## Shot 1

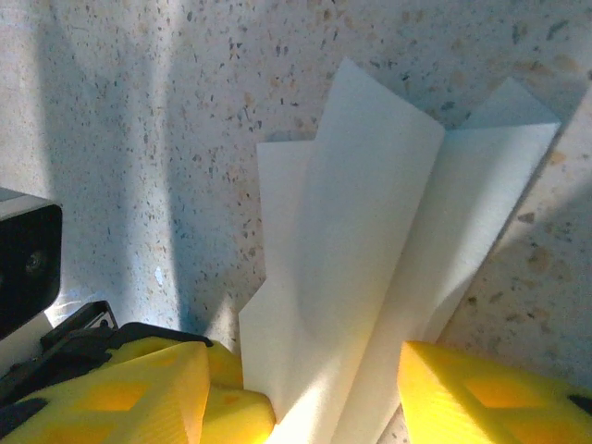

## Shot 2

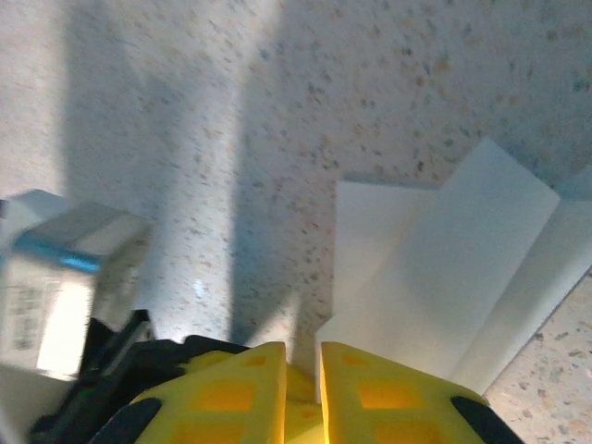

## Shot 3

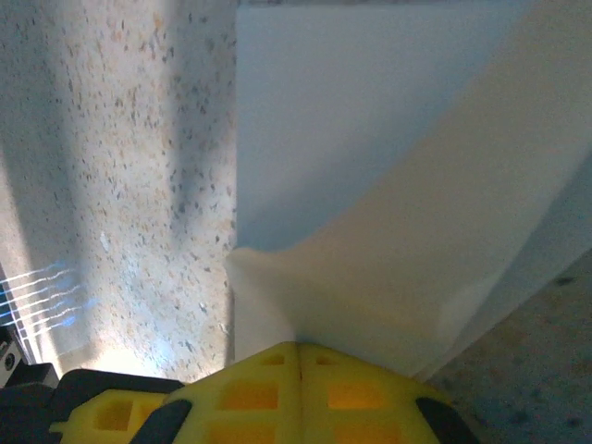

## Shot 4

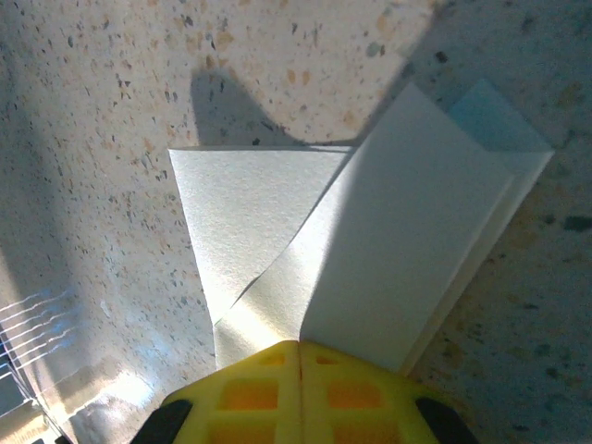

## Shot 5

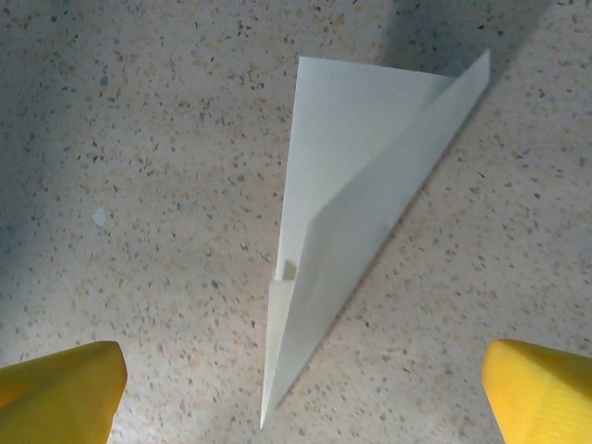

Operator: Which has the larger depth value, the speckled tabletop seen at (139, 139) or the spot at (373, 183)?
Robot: The speckled tabletop seen at (139, 139).
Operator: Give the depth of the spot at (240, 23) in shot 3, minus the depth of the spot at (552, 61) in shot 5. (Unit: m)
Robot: -0.078 meters.
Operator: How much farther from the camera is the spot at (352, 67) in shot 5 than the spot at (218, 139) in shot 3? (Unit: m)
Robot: 0.073 meters.
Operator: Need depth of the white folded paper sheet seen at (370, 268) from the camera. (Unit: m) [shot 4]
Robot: 0.072 meters.
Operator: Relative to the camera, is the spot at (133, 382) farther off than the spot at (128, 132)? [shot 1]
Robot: No.
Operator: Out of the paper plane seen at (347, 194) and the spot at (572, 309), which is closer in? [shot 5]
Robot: The paper plane seen at (347, 194).
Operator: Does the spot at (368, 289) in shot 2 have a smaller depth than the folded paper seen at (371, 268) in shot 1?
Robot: No.
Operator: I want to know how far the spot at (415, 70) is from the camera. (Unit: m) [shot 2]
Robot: 0.107 meters.
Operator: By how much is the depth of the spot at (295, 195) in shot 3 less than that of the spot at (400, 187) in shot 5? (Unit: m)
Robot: 0.082 meters.
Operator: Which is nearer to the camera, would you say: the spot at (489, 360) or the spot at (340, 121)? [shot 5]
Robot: The spot at (489, 360).
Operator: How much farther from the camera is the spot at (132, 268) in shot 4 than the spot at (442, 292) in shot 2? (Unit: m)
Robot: 0.029 meters.
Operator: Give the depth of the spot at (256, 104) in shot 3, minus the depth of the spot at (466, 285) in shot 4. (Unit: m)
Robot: 0.021 meters.
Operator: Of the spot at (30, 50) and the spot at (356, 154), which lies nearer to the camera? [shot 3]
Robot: The spot at (356, 154).
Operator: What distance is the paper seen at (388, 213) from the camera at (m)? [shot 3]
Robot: 0.065 meters.
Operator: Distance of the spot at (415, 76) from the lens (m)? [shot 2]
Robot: 0.107 meters.
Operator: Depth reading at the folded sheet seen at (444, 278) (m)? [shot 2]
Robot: 0.112 meters.
